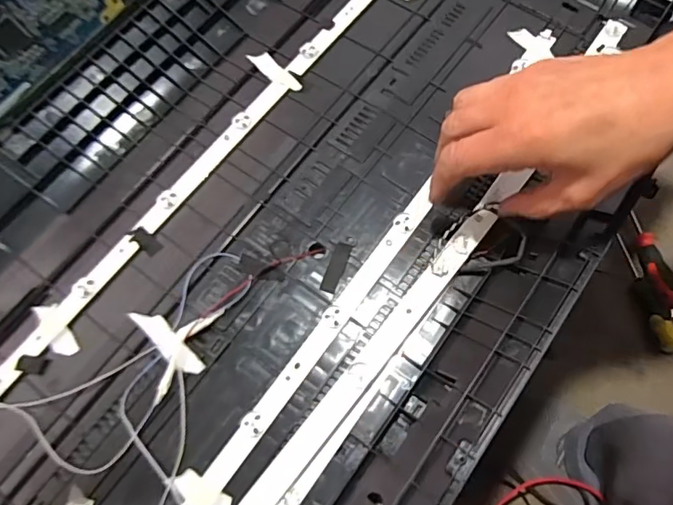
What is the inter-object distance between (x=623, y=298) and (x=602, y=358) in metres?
0.087

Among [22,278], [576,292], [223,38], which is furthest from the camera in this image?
[223,38]

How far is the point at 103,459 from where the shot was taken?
35.5 cm

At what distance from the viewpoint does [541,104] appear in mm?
268

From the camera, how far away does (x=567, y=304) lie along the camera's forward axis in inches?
12.52

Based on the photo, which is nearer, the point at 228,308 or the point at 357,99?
the point at 228,308

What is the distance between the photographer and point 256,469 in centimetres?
33.8

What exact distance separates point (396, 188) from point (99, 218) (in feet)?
0.753

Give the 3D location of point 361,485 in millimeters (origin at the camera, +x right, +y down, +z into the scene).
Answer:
(16, 141, 320)

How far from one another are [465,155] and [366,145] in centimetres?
13.3

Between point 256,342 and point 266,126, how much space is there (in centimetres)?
17.5

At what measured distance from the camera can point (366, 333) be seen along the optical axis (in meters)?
0.361

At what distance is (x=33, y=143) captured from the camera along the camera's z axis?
0.427 metres

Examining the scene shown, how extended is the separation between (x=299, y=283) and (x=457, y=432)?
149 mm

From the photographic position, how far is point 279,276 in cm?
38.4

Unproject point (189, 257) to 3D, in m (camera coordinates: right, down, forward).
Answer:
(-0.106, 0.003, 0.403)

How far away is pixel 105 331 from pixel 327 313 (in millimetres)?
157

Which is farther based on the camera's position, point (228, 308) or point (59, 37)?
point (59, 37)

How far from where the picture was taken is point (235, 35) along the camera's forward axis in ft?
1.539

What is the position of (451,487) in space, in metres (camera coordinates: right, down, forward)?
(0.066, 0.133, 0.292)

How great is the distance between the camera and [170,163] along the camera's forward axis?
1.424 ft

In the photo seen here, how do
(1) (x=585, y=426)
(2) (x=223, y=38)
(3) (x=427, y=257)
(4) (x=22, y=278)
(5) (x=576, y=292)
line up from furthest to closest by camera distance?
(1) (x=585, y=426)
(2) (x=223, y=38)
(4) (x=22, y=278)
(3) (x=427, y=257)
(5) (x=576, y=292)
